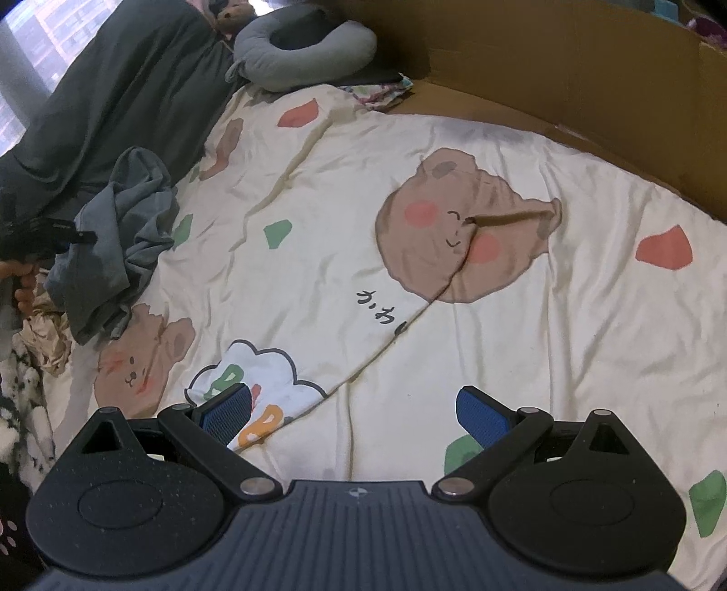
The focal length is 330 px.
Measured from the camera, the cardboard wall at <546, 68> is 33.5 centimeters away.
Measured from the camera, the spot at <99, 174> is 49.9 centimeters away.
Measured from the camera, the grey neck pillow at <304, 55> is 47.4 centimeters away.
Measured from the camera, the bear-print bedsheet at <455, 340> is 26.7 centimeters away.
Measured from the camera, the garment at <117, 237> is 44.3 centimeters away.
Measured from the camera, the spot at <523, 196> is 31.7 centimeters away.
